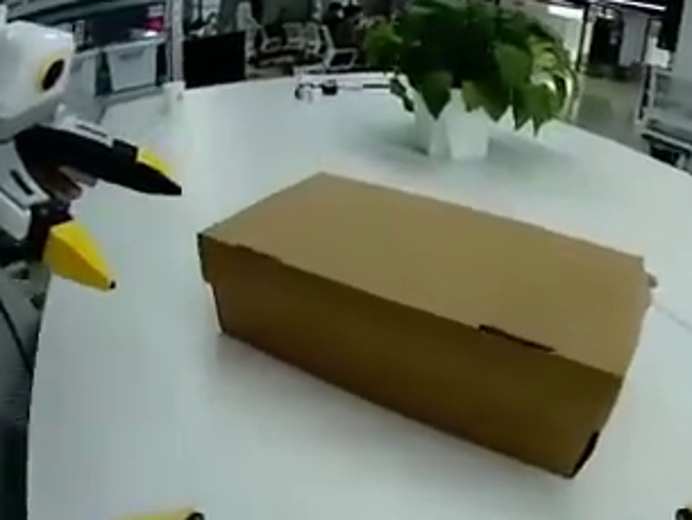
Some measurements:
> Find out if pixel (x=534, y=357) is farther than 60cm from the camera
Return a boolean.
false
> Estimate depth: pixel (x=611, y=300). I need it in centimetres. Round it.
approx. 26cm
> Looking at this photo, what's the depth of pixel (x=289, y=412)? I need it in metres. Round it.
approx. 0.31m
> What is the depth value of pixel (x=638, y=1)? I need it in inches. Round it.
approx. 188in
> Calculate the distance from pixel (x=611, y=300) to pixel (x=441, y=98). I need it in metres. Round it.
approx. 0.49m
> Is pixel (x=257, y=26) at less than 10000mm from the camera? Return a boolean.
true
